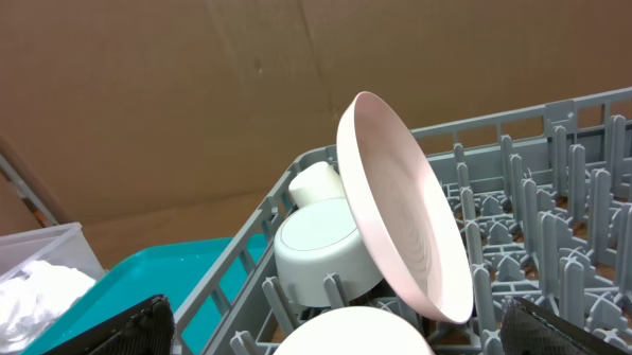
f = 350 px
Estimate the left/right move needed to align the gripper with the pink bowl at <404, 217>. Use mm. 56 mm to the right
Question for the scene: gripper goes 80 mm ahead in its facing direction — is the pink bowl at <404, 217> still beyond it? yep
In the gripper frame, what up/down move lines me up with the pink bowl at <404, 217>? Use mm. 70 mm down
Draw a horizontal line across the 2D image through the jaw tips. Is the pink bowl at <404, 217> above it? yep
